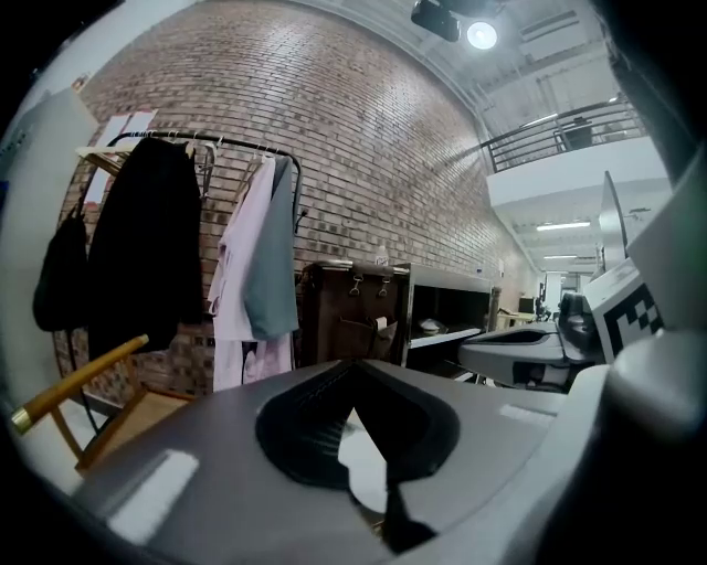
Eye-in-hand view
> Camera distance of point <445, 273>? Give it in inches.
Looks like 25.9in.
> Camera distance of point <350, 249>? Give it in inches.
Looks like 38.8in.
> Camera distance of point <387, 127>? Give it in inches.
Looks like 45.4in.
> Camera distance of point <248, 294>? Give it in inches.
Looks like 13.1in.
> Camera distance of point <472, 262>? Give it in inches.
Looks like 71.2in.
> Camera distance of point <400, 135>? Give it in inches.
Looks like 48.4in.
